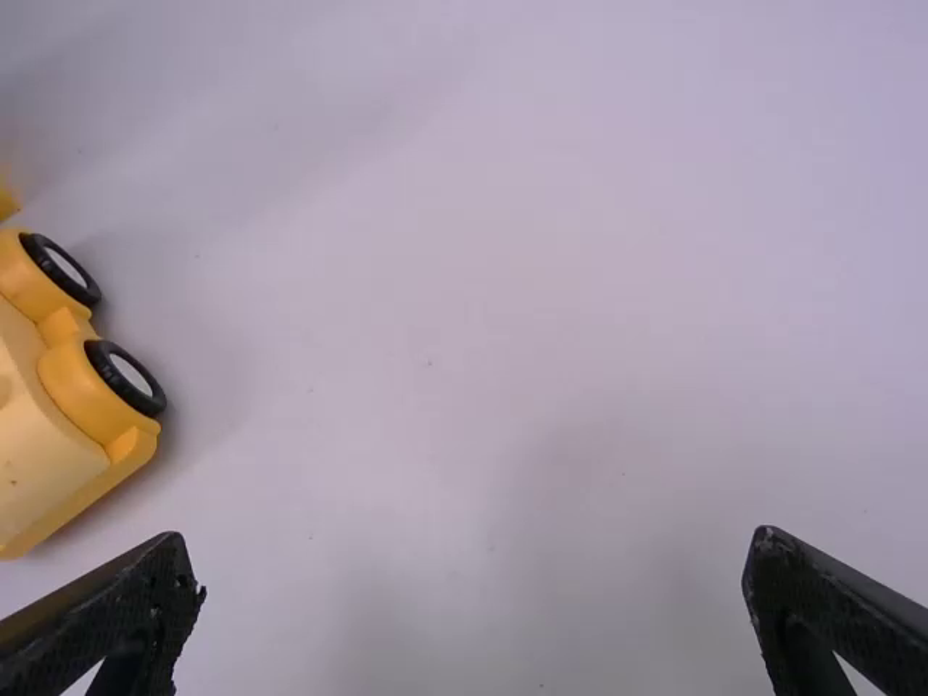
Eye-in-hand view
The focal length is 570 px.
How far ahead, along the approach direction, is the yellow car located at column 81, row 405 from the gripper fingers in centimetres? Just the number.
5

What's the sideways correction so the jaws line up with the yellow car located at column 81, row 405 in centimetres?
left 10

